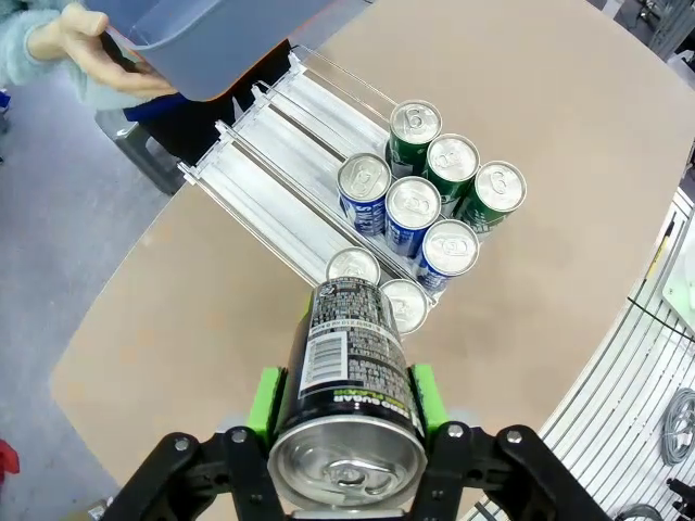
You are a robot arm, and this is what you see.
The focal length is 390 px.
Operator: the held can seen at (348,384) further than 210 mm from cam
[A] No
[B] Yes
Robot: A
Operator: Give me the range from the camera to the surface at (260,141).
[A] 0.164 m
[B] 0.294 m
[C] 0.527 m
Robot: C
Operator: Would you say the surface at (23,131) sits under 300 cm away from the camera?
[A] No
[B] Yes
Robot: B
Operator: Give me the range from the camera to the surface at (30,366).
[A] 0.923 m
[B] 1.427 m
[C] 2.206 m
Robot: B
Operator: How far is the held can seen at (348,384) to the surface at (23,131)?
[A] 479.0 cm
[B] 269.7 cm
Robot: B
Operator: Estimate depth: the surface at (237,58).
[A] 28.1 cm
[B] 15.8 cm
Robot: A
